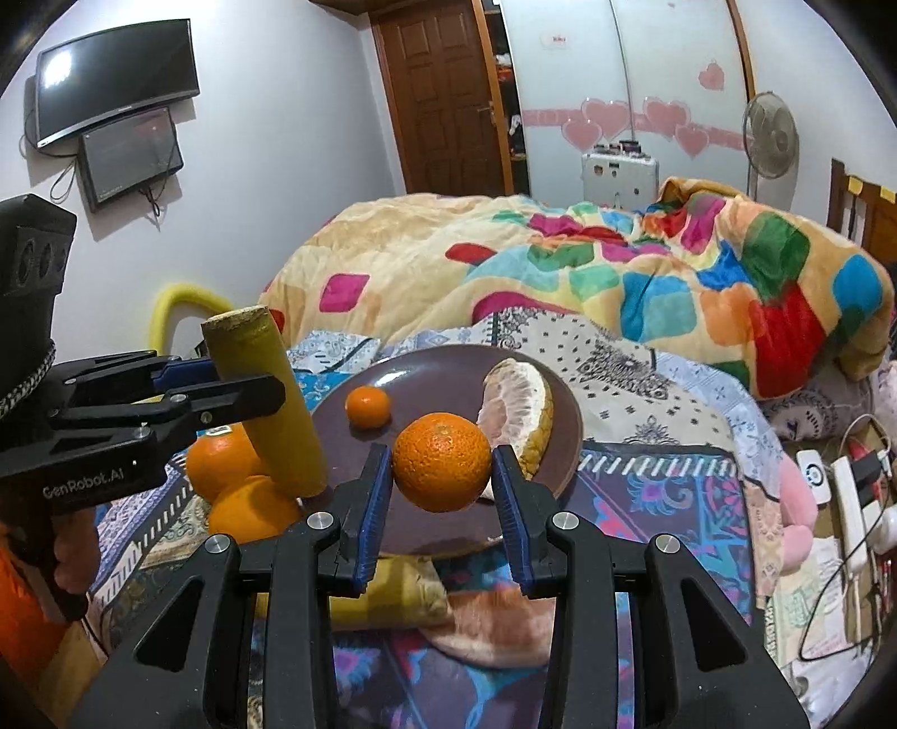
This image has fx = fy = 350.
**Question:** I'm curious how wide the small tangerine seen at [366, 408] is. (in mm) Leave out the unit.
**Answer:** 34

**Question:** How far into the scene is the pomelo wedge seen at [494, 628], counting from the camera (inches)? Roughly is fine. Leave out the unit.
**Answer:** 5

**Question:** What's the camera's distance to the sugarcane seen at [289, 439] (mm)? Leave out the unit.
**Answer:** 156

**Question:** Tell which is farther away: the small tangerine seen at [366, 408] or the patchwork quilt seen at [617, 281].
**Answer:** patchwork quilt

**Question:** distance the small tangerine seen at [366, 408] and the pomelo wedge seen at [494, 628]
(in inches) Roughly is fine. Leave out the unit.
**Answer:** 7

